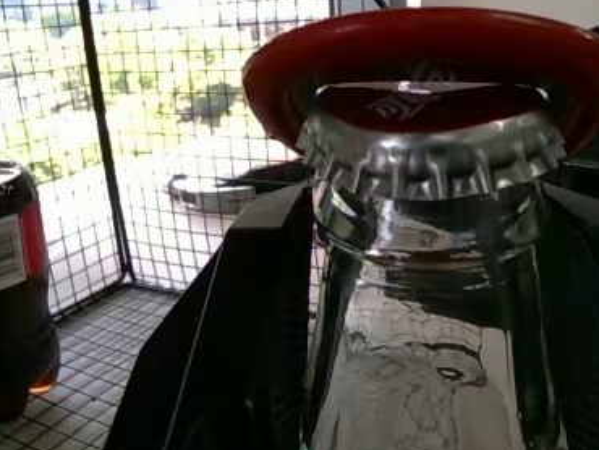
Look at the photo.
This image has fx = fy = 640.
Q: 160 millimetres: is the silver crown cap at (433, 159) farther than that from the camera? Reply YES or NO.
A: NO
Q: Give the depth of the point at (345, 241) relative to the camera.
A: The point at (345, 241) sits about 83 millimetres away.
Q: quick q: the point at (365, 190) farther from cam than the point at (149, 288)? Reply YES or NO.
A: NO
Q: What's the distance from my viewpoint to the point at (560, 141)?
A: 76 millimetres.
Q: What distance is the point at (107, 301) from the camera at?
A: Somewhere near 417 millimetres.
